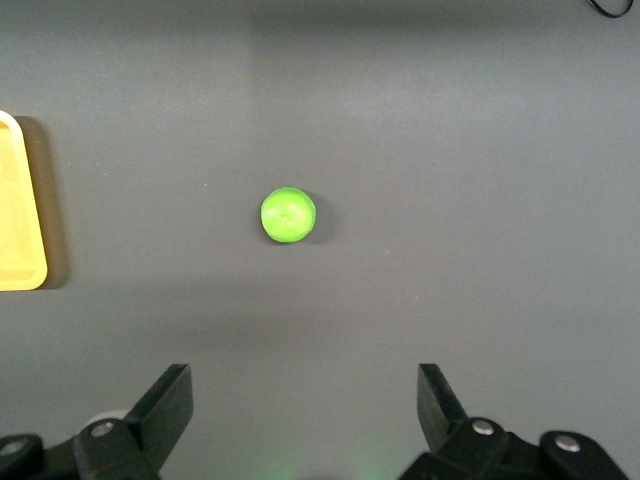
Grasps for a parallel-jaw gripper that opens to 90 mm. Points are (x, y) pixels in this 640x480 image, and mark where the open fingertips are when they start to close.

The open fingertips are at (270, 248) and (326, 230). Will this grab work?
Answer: No

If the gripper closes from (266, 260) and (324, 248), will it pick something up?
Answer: No

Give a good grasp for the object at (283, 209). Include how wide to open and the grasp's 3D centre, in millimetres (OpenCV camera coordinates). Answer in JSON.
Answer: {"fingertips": [[263, 194], [313, 233]], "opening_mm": 90, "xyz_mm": [-48, -40, 555]}

